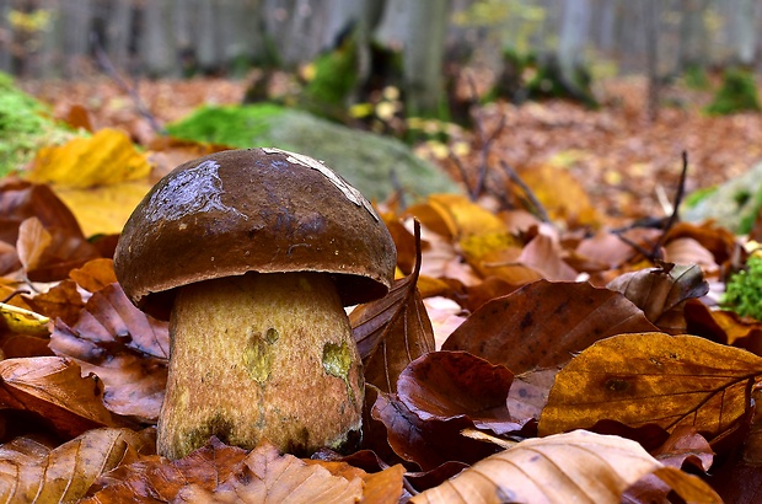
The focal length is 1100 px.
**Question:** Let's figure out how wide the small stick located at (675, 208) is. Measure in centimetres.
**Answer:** 0.3 centimetres

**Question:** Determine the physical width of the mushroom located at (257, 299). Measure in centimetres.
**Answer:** 9.4 centimetres

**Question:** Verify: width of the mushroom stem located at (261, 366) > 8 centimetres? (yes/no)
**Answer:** no

